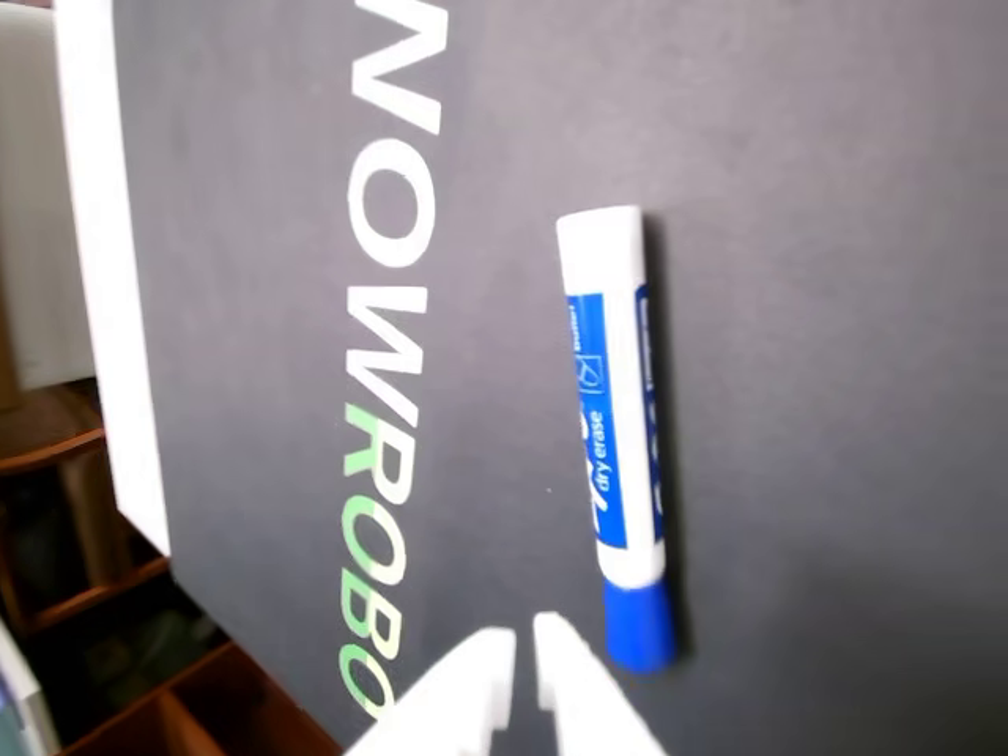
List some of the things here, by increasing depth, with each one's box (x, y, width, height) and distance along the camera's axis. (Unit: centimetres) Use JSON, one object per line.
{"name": "blue dry erase marker", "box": [556, 206, 120, 467], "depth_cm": 12.1}
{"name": "brown wooden chair", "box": [0, 386, 167, 250], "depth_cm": 128.6}

